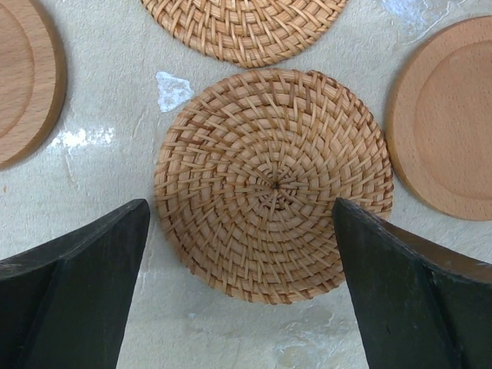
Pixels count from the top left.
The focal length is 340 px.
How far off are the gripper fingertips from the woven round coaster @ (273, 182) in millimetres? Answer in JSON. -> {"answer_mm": 18}
